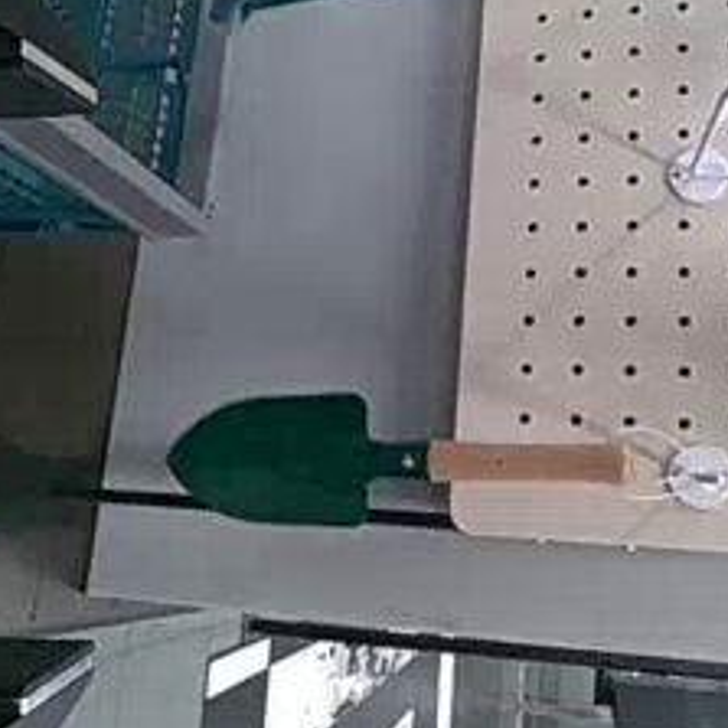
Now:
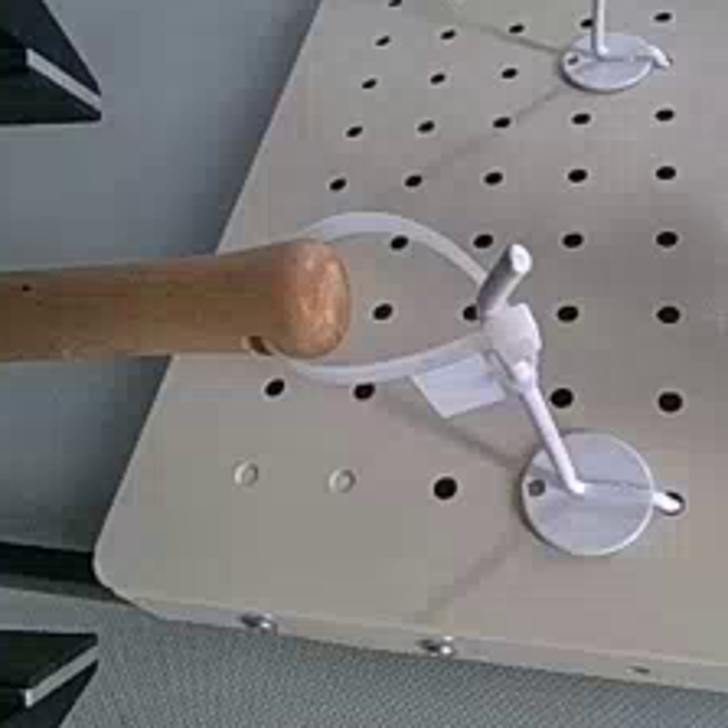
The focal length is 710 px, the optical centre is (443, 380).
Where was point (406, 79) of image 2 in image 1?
[560, 181]
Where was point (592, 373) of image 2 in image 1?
[699, 409]
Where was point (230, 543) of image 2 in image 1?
[522, 506]
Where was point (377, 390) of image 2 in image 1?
[583, 419]
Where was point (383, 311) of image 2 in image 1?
[577, 369]
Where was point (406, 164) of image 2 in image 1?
[573, 258]
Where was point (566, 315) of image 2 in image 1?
[683, 372]
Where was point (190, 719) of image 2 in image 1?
[494, 578]
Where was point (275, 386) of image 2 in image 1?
[524, 417]
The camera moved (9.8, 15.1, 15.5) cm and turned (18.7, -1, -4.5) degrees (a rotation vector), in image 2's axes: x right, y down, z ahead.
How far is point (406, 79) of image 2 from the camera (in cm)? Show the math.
Same point in image 1: (560, 181)
Lens distortion: small
With the camera's turn undone = (560, 181) rotated by (-18.7, 1, 4.5) degrees = (574, 427)
Disparity in y = 427 - 79 = 348 px
Pixels from centre = 427 - 380 = 47 px
Depth = (focal length * move down - pixels from centre * move ahead) / disparity = (710 * 15.1 - 47 * 15.5) / 348 = (10721 - 728.5) / 348 = 9992.5 / 348 = 28.7 cm
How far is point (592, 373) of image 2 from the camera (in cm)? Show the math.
Same point in image 1: (699, 409)
Lens distortion: small
With the camera's turn undone = (699, 409) rotated by (-18.7, 1, 4.5) degrees = (720, 677)
Disparity in y = 677 - 373 = 304 px
Pixels from centre = 677 - 380 = 297 px
Depth = (focal length * move down - pixels from centre * move ahead) / disparity = (710 * 15.1 - 297 * 15.5) / 304 = (10721 - 4603.5) / 304 = 6117.5 / 304 = 20.1 cm
